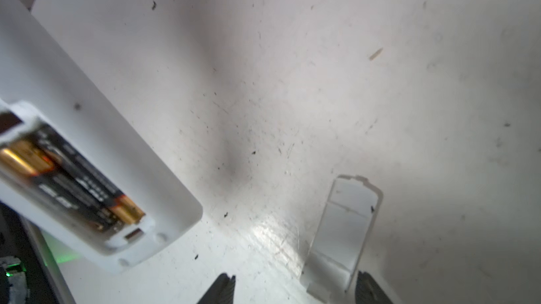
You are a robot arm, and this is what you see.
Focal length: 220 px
Compared with the long slim white remote control @ (109, 134), is the gripper farther left? True or false?

false

Is the pale flat plastic cover @ (346, 233) out of reach for the gripper fingertips if they can only go 2cm in a straight line? True or false?

true

Down or up: in the picture, where is the pale flat plastic cover @ (346, 233) compared with the long slim white remote control @ (109, 134)?

down

